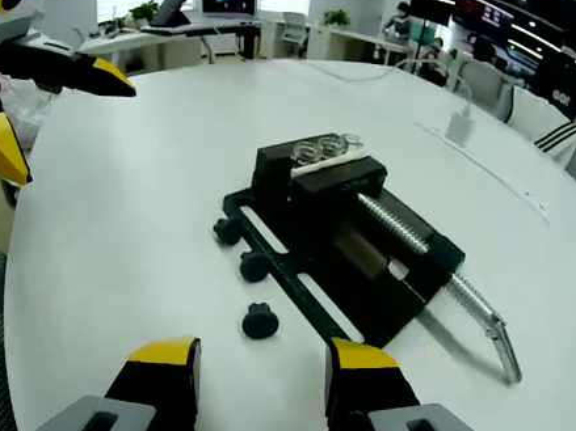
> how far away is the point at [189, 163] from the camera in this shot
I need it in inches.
9.8 inches
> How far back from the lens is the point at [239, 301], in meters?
0.151 meters
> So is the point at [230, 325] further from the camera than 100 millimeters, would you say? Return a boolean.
true
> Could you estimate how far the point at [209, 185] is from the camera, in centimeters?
22.6 centimeters
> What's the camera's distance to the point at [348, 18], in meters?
3.572 meters
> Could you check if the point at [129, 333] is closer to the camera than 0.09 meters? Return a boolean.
false
